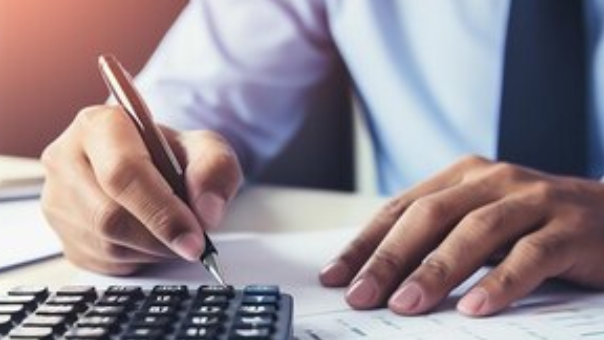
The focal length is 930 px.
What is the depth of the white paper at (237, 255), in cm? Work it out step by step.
Edges: (78, 278), (326, 266)
Actual size ≈ 16.3 cm
Size in the image = √((326 − 78)² + (278 − 266)²) = 248 px
Distance from the camera = focal length × actual size / size in the image = 930 × 16.3 / 248 = 61.1 cm
